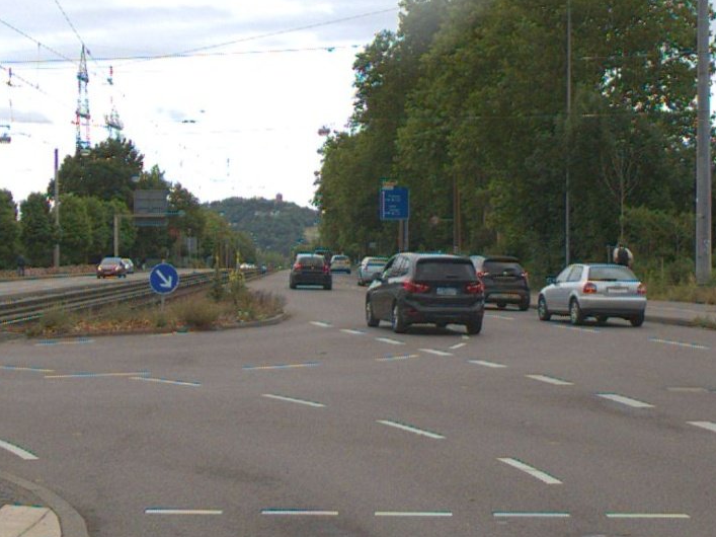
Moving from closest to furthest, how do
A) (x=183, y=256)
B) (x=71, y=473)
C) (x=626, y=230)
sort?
(x=71, y=473), (x=183, y=256), (x=626, y=230)

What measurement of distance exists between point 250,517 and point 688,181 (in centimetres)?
5399

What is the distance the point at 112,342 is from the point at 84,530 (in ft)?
64.8

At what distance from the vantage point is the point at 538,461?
12961 millimetres

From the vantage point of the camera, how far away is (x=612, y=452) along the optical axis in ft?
44.7

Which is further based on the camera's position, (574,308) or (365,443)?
(574,308)

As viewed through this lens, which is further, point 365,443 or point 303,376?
point 303,376

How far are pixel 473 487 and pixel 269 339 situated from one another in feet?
62.5

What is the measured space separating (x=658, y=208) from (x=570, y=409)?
40.7 meters

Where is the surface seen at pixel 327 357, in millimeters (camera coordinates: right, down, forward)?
(-482, 1332, 25693)

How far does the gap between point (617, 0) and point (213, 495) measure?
5778cm

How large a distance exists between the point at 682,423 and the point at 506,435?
221 cm

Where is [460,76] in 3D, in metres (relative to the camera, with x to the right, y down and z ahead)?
(4.49, -8.00, 71.39)

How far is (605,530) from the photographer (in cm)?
971

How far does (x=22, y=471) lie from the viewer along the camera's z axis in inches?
470

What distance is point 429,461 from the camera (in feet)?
42.5

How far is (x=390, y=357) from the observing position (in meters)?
25.7

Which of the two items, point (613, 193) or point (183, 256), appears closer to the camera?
point (183, 256)

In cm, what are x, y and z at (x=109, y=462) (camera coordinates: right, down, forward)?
(-192, 143, 1265)

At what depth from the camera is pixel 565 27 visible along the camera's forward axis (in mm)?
66275

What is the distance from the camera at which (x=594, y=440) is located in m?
14.5

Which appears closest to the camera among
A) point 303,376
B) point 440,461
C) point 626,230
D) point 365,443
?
point 440,461

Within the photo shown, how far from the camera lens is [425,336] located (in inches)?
1264
